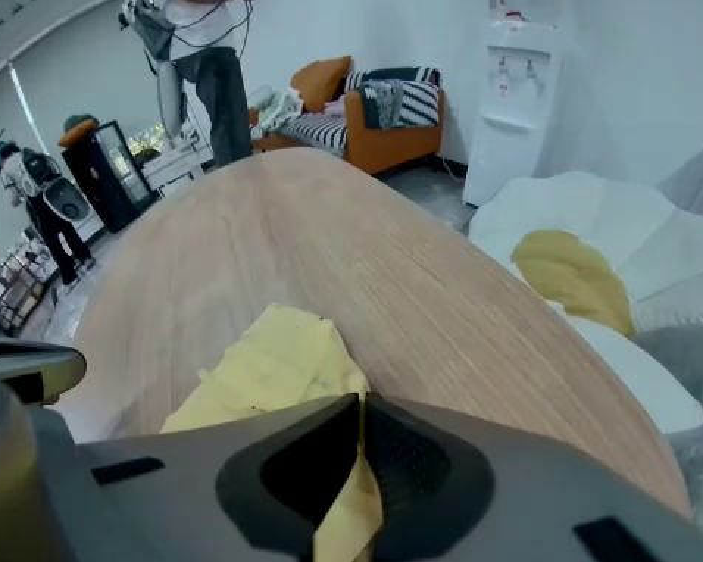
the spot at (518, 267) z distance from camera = 47.6 centimeters.
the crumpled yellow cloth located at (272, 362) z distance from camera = 13.7 centimeters.
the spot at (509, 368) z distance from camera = 10.9 centimeters.
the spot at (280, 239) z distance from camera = 23.0 centimeters.
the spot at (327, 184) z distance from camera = 30.5 centimeters.
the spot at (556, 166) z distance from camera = 75.8 centimeters.
